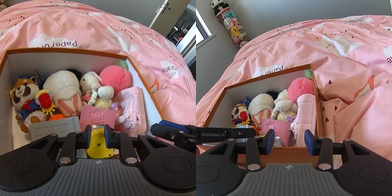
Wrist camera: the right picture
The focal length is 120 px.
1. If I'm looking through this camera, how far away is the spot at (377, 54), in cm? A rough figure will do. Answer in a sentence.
It's roughly 31 centimeters from the lens.
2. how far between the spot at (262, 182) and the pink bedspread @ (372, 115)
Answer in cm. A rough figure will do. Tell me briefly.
About 18 centimeters apart.
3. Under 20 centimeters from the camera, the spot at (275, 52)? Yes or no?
No.
